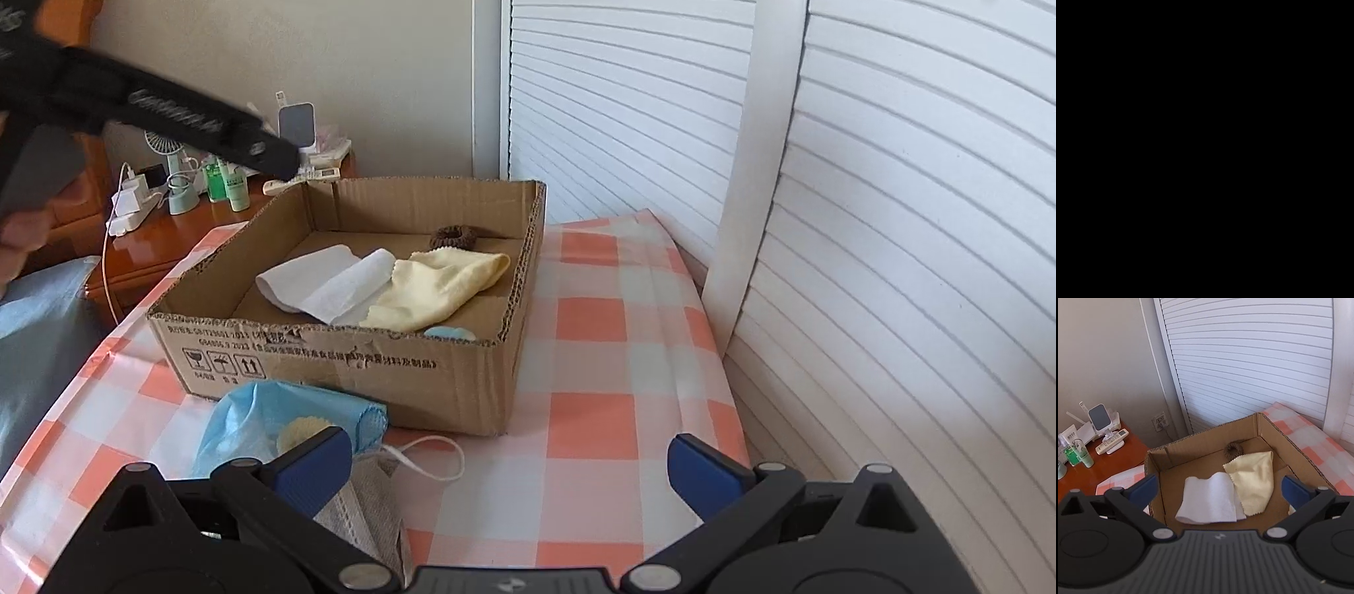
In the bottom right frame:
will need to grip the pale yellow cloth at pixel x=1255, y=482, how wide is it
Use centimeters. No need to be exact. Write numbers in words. seven centimetres
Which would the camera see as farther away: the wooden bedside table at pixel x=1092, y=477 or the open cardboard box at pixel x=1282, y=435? the wooden bedside table
